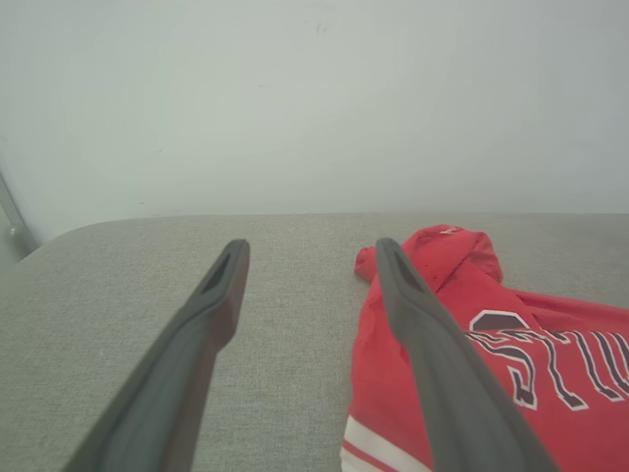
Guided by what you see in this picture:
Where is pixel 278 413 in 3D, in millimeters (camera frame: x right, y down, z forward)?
(-24, 117, 213)

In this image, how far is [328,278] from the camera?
326 mm

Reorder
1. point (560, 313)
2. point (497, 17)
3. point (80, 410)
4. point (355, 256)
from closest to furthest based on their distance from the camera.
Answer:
point (80, 410), point (560, 313), point (355, 256), point (497, 17)

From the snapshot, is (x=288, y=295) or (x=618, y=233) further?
(x=618, y=233)

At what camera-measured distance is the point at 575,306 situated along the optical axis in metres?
0.279

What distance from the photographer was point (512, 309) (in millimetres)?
258

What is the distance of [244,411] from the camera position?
0.702 feet

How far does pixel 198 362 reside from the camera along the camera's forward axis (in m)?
0.068

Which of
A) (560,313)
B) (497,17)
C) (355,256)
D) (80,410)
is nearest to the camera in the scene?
(80,410)

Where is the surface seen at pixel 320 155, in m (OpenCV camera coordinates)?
(0.011, -0.158, 0.620)

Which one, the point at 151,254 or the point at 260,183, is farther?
the point at 260,183

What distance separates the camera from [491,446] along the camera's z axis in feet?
0.168

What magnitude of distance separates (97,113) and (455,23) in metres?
0.651

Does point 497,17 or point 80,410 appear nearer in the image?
point 80,410

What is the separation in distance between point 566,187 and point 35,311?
90.1 cm

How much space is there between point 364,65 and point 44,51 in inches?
21.61

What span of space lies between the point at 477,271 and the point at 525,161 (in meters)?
0.476

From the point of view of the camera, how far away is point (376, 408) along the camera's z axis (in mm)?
180

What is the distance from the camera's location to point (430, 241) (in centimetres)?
30.5

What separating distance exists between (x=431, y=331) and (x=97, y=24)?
68.6cm

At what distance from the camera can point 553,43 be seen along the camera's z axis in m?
0.523

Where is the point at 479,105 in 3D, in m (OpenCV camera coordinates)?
(0.307, -0.243, 0.576)

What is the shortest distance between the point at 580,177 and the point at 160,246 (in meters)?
0.810
